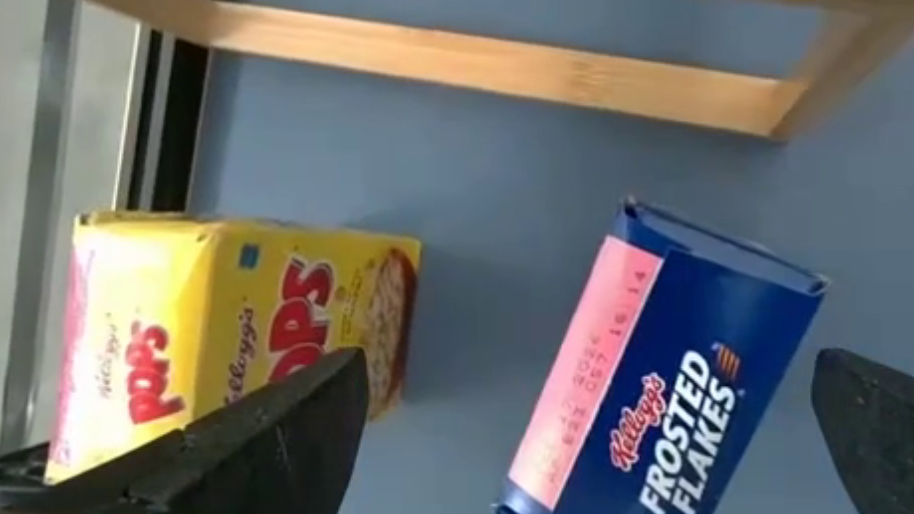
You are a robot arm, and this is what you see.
[INFO] the blue box near x=660, y=419 alignment move from the gripper's centerline: Right 0.5 inches, then down 0.5 inches
[INFO] fingertip-to-yellow box near x=233, y=329 lateral offset: Left 3.4 inches
[INFO] forward reach from the fingertips to the blue box near x=660, y=419: 0.2 inches
[INFO] forward reach from the fingertips to the yellow box near x=233, y=329: 2.0 inches
